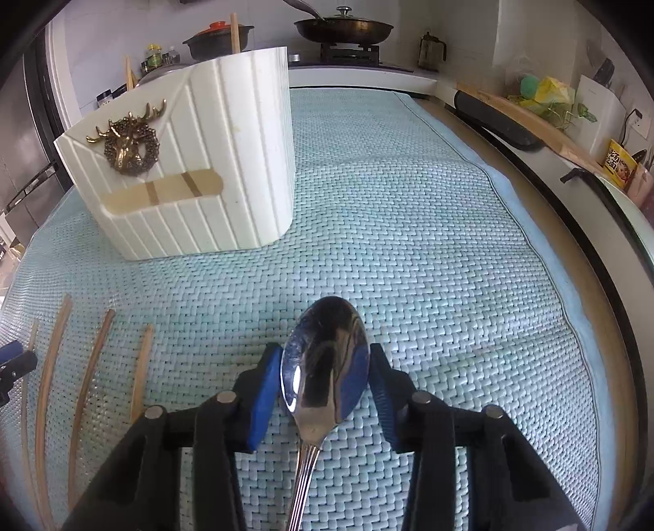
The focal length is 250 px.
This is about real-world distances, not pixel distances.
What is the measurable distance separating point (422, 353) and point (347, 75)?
619mm

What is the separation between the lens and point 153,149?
0.308 feet

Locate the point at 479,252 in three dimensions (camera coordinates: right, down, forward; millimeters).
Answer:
(123, -24, 169)

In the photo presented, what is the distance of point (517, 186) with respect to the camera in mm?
236

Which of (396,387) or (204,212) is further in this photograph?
(204,212)

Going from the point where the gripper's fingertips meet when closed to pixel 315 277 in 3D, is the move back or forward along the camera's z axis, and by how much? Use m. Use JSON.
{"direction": "forward", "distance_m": 0.026}

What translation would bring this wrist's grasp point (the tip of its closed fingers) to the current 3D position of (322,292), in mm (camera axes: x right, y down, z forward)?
(-1, -31, 20)

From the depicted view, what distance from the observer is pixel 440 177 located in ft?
0.73

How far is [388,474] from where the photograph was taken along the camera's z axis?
0.294 ft

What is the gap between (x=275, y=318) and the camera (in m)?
0.14

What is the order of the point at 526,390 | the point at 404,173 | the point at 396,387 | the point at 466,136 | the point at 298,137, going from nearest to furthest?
the point at 396,387 < the point at 526,390 < the point at 404,173 < the point at 298,137 < the point at 466,136

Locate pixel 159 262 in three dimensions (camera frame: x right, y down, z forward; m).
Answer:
(-0.127, -0.015, 0.165)

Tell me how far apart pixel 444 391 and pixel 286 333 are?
9.1cm

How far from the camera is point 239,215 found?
14.2 cm

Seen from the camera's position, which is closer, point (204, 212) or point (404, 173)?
point (204, 212)

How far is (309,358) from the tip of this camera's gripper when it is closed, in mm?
30

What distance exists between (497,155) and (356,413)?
16.29 inches

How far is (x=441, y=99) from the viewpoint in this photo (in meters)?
0.45

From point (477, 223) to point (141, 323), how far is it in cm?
27.6

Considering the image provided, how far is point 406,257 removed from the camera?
166mm

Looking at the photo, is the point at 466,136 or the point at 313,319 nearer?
the point at 313,319

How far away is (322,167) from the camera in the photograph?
228 mm

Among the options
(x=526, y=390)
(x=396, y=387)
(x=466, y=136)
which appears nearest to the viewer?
(x=396, y=387)

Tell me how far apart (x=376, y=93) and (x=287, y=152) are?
18.73 inches

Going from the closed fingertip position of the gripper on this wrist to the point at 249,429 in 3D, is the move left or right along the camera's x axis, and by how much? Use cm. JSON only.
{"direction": "left", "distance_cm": 2.3}

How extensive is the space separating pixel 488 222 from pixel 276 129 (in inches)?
7.65

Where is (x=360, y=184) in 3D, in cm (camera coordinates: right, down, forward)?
(3.4, -8.9, 21.5)
